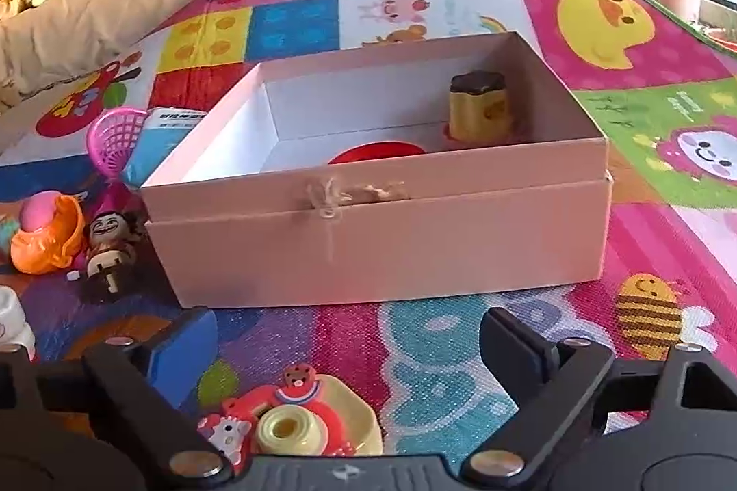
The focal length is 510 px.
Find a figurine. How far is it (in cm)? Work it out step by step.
Position in the image: (482, 117)
Edge pixels: (449, 108), (509, 108)
Apparent span = 509 - 449 = 60 px
Physical span ≈ 4.1 cm
Distance = focal length × physical span / apparent span = 510 × 4.1 / 60 = 34.9 cm
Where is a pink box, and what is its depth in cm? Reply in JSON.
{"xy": [508, 216], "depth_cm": 19.4}
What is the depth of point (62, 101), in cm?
53.7
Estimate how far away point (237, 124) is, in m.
0.33
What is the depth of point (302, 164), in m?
0.36
